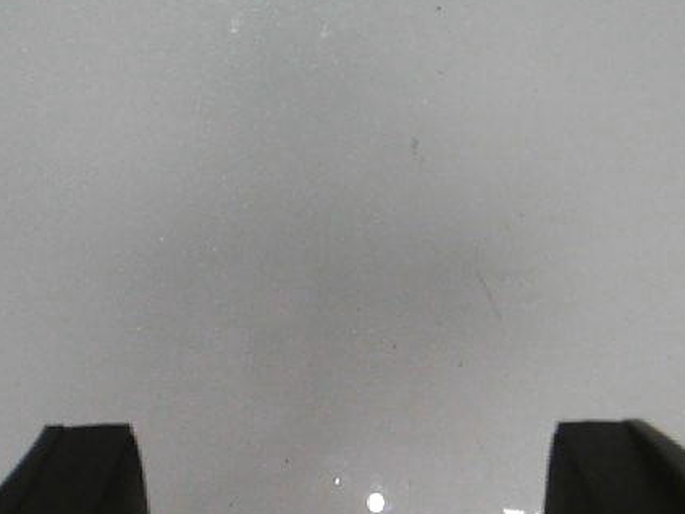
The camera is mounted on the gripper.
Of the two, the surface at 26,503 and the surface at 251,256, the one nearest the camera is the surface at 26,503.
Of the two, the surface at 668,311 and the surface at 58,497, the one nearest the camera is the surface at 58,497.
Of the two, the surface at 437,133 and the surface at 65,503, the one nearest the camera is the surface at 65,503.
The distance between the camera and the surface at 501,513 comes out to 28.1 cm.
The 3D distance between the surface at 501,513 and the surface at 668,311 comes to 9.2 cm.
